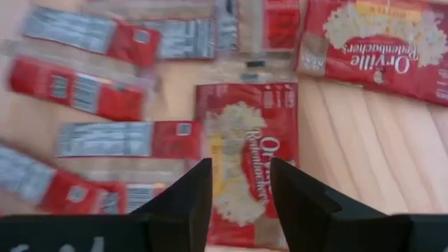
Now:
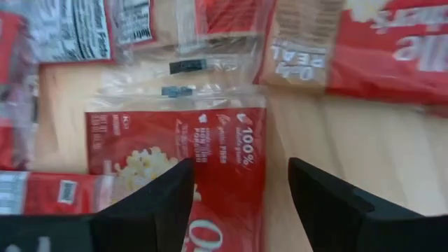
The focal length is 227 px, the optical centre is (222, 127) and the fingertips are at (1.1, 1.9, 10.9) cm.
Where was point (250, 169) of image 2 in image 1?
[292, 109]
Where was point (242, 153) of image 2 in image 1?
[288, 102]
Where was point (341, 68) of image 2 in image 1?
[330, 66]
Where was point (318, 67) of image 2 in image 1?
[320, 65]
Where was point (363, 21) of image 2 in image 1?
[338, 48]
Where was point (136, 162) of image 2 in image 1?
[229, 111]
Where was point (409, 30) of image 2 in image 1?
[355, 53]
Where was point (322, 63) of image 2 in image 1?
[322, 64]
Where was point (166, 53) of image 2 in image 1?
[245, 57]
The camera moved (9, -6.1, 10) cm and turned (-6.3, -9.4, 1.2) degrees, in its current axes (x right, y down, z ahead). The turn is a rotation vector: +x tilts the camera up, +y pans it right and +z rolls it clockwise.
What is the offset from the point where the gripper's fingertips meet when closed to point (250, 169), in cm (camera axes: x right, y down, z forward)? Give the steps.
In image 1: (292, 109)
Lens distortion: small
With the camera's turn undone = (292, 109) rotated by (6.3, 9.4, -1.2) degrees = (336, 79)
Parallax in y = 79 - 169 = -90 px
Pixels from centre = 79 - 127 = -48 px
Depth = (focal length · move down - pixels from centre · move ahead) / parallax = (227 · (-6.1) - (-48) · 10) / (-90) = (-1384.7 - (-480)) / (-90) = -904.7 / (-90) = 10.1 cm
Right of the camera = (x - centre x) · depth / focal length = (250 - 222) · 10.1 / 227 = 1.2 cm
Down from the camera = (y - centre y) · depth / focal length = (169 - 127) · 10.1 / 227 = 1.9 cm
Offset = (right, down, depth) - fingertips = (1.2, 1.9, 10.1) - (1.1, 1.9, 10.9) = (0.1, 0.0, -0.8) cm
Is that point where the fingertips would close? yes
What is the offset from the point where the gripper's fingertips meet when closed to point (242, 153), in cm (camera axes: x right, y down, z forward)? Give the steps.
In image 1: (288, 102)
Lens distortion: small
With the camera's turn undone = (288, 102) rotated by (6.3, 9.4, -1.2) degrees = (332, 72)
Parallax in x = 332 - 242 = 90 px
Pixels from centre = 332 - 222 = 110 px
Depth = (focal length · move right - pixels from centre · move ahead) / parallax = (227 · 9 - 110 · 10) / 90 = (2043 - 1100) / 90 = 943 / 90 = 10.5 cm
Right of the camera = (x - centre x) · depth / focal length = (242 - 222) · 10.5 / 227 = 0.9 cm
Down from the camera = (y - centre y) · depth / focal length = (153 - 127) · 10.5 / 227 = 1.2 cm
Offset = (right, down, depth) - fingertips = (0.9, 1.2, 10.5) - (1.1, 1.9, 10.9) = (-0.2, -0.7, -0.4) cm
Is that point where the fingertips would close? yes
